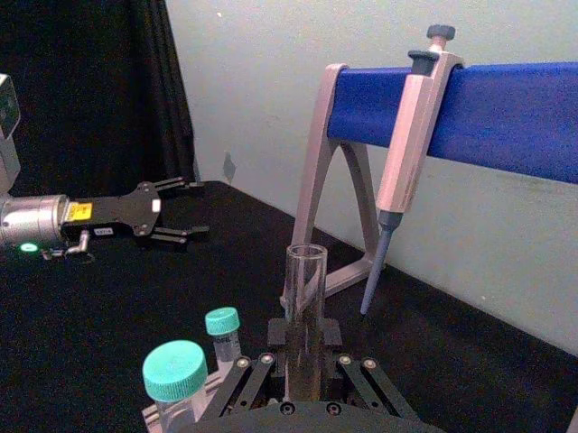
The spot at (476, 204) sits 383 mm from the camera.
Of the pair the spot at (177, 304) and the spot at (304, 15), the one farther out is the spot at (304, 15).
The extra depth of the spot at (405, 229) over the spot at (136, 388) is 142 mm.
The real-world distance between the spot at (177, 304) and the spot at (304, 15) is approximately 438 mm.
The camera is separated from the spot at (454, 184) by 397 mm.
